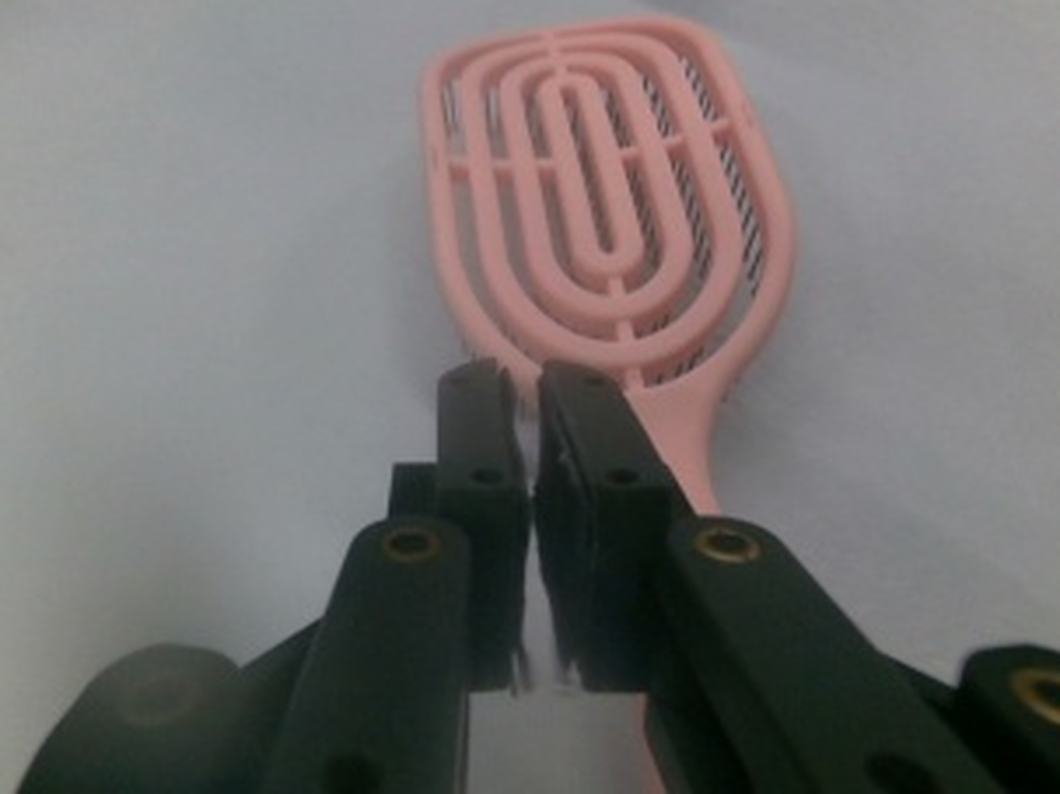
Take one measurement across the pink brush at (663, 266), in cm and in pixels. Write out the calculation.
True size ~ 6.7 cm
Opposite edges: (442, 288), (790, 254)
Apparent size = sqrt((790 - 442)**2 + (288 - 254)**2) = 350 px
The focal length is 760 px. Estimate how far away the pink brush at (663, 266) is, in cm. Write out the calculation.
Distance = focal length * true size / apparent size = 760 * 6.7 / 350 = 14.5 cm
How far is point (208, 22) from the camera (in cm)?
26.9
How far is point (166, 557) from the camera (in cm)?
16.9
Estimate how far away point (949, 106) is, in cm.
19.9
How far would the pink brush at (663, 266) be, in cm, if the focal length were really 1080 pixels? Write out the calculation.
Distance = focal length * true size / apparent size = 1080 * 6.7 / 350 = 20.7 cm
